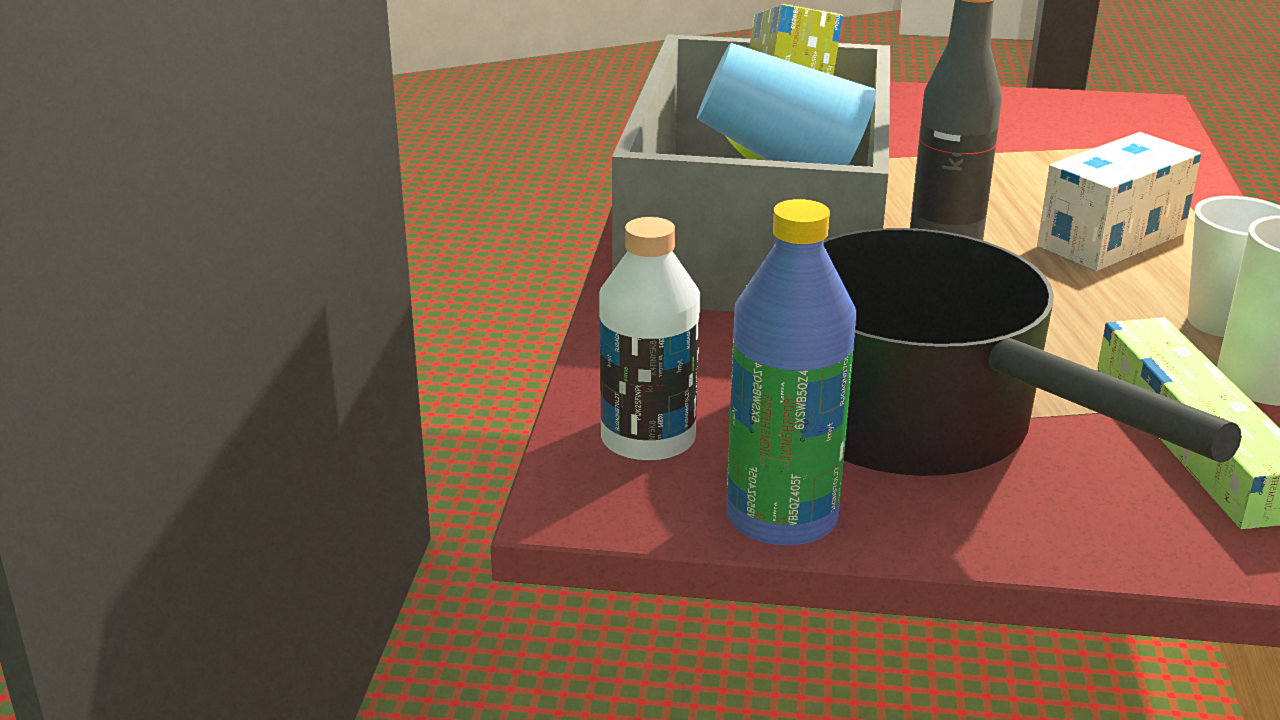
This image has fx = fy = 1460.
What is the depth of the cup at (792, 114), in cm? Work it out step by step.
Actual span ≈ 11.9 cm
Edge pixels: (708, 88), (861, 137)
Span in the image = √((861 - 708)² + (137 - 88)²) = 161 px
Distance from the camera = focal length · actual span / span in the image = 1460 · 11.9 / 161 = 107.9 cm
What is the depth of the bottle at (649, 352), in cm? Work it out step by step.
Actual span ≈ 15.6 cm
Edge pixels: (649, 217), (649, 459)
Span in the image = 459 - 217 = 242 px
Distance from the camera = focal length · actual span / span in the image = 1460 · 15.6 / 242 = 94.1 cm
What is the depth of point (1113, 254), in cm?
118.0
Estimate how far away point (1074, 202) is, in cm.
117.1
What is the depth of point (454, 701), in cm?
171.0
